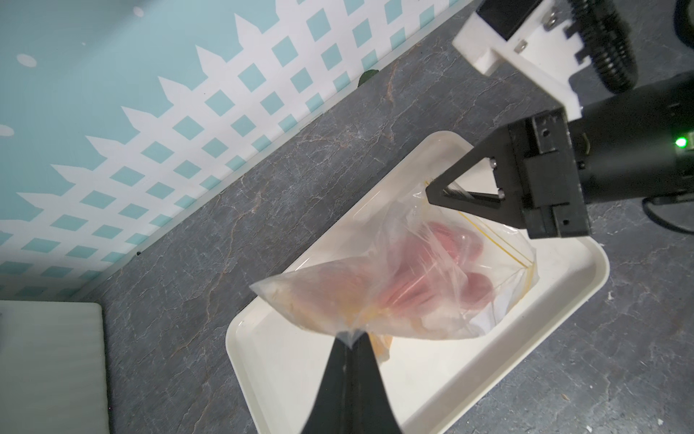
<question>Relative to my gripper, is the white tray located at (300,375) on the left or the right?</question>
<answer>left</answer>
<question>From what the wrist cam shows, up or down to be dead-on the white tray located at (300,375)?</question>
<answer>down</answer>
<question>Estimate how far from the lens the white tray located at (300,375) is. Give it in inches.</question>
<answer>11.6</answer>
